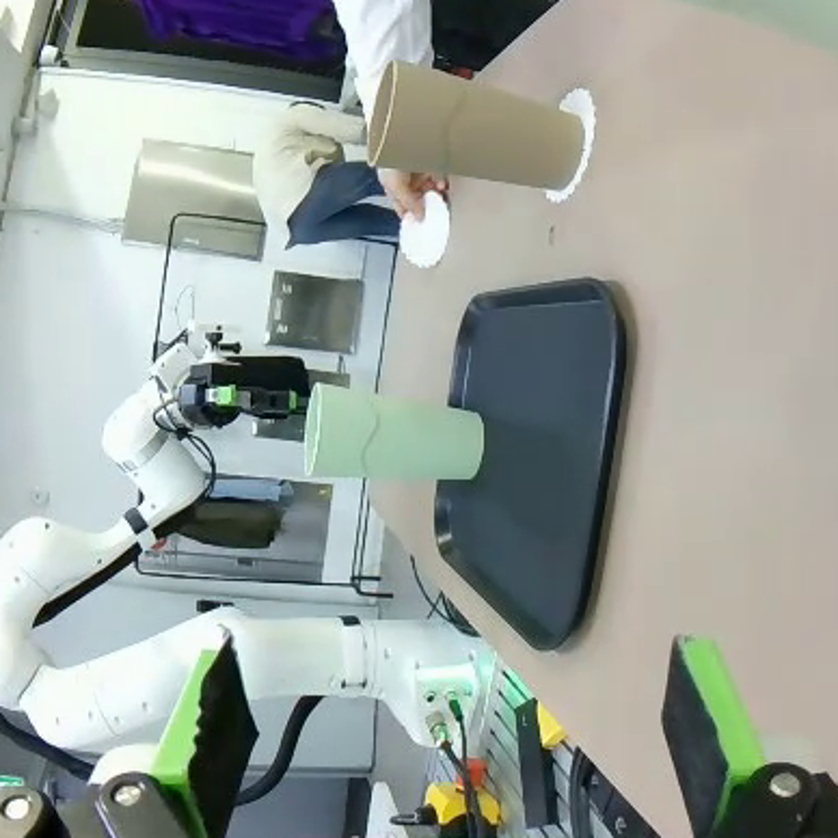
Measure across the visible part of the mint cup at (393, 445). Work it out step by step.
True size: about 7.2 cm
Edges: (392, 479), (395, 399)
Size in the image = sqrt((395 - 392)^2 + (479 - 399)^2) = 80 px
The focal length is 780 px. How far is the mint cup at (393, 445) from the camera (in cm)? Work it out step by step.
Distance = focal length * true size / size in the image = 780 * 7.2 / 80 = 70.2 cm
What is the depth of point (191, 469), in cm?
112.2
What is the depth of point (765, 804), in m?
0.09
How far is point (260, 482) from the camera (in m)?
4.22
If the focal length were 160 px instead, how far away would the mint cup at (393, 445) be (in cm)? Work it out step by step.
Distance = focal length * true size / size in the image = 160 * 7.2 / 80 = 14.4 cm
